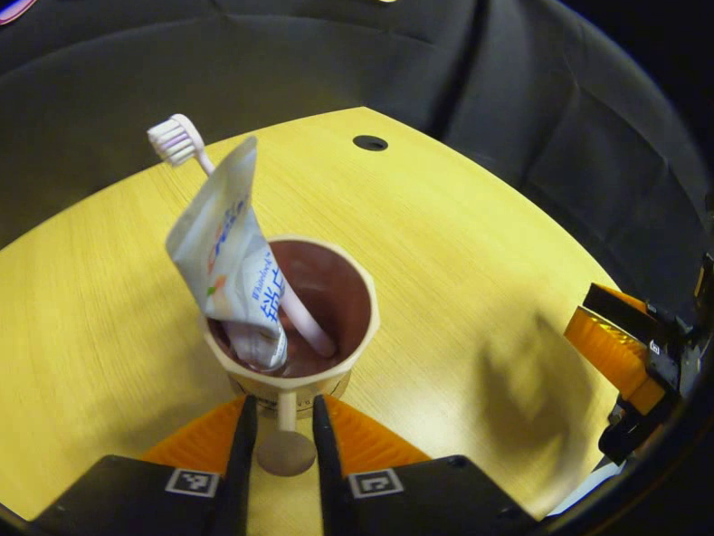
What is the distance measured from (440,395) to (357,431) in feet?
0.457

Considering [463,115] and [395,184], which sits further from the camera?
[463,115]

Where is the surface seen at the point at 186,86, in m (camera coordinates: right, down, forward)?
(-0.179, -0.248, 0.232)

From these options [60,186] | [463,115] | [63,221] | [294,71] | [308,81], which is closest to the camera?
[60,186]

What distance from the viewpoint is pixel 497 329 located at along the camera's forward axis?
0.854 feet

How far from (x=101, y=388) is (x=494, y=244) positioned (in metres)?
0.438

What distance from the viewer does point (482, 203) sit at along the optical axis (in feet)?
1.235

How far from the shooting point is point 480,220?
0.353 metres

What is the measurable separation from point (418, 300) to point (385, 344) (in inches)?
2.33

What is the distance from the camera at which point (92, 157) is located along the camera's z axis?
21.0cm

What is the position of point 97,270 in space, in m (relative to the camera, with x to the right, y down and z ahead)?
(-0.254, 0.001, 0.202)

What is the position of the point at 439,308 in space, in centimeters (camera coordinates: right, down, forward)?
(7.8, 4.1, 26.2)

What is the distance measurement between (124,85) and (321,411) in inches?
14.72

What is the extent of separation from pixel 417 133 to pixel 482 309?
1.248ft

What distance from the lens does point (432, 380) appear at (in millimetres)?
219

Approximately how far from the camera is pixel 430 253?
29.9 centimetres

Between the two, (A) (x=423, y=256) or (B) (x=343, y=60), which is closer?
(A) (x=423, y=256)

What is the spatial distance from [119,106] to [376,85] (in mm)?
426

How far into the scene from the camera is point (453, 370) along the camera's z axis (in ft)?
0.747

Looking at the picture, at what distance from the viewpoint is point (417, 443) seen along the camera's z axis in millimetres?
184

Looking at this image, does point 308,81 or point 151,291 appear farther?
point 308,81

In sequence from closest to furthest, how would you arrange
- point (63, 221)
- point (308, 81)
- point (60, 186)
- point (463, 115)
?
point (60, 186) < point (63, 221) < point (308, 81) < point (463, 115)

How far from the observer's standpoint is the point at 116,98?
176 mm
